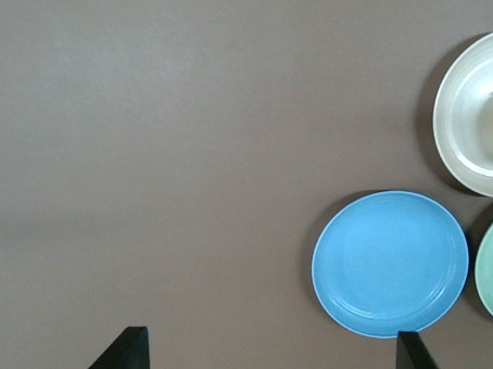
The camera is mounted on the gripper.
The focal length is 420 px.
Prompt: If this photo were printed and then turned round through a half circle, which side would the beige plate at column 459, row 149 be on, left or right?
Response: left

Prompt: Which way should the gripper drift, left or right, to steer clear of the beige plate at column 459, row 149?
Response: left

